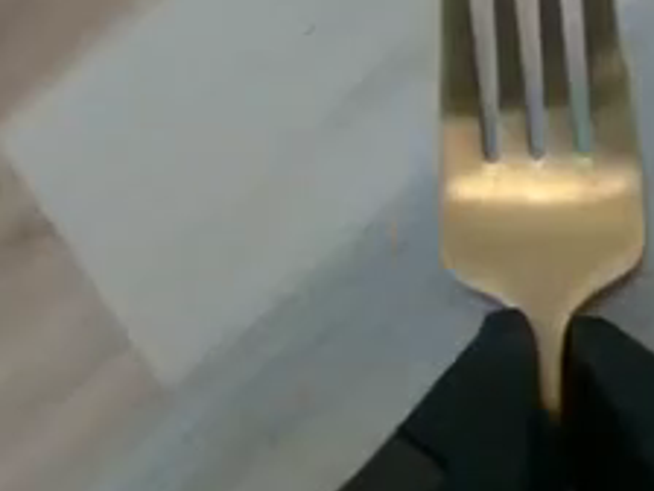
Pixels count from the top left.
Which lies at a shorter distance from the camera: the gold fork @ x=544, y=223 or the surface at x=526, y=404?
the surface at x=526, y=404
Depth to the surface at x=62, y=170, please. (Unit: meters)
0.135m
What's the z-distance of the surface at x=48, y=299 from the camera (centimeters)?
13.3cm
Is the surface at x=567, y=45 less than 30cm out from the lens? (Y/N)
Y
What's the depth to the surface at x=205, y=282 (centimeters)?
12.7cm
